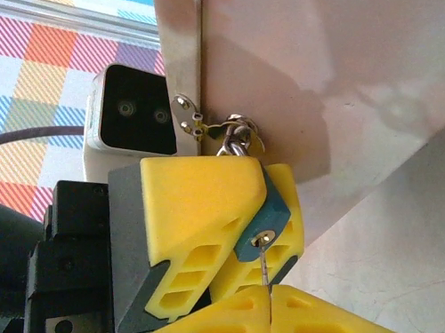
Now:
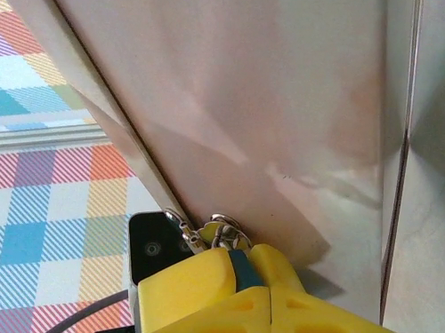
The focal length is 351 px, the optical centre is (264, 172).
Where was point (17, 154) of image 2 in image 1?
out of view
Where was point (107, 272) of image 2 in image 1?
[25, 157]
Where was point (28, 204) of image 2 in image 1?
out of view
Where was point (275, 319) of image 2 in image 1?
on the gripper
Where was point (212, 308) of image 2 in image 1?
on the gripper
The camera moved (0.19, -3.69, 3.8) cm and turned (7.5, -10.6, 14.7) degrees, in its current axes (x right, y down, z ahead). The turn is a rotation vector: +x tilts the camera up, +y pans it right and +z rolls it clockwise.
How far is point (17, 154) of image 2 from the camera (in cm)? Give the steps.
In image 1: out of view, so can't triangulate
Depth by eye ≈ 81.7 cm
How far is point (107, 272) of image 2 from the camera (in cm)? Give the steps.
In image 1: (25, 157)
Lens distortion: small
With the camera's turn undone = (25, 157) rotated by (-7.5, 10.6, -14.7) degrees = (117, 250)
Parallax in y = 250 − 272 = -22 px
Pixels from centre = 250 − 172 = 78 px
Depth = (focal length × move down − pixels from centre × move ahead) / parallax = (351 × (-3.69) − 78 × 3.8) / (-22) = (-1295.19 − 296.4) / (-22) = -1591.59 / (-22) = 72.3 cm
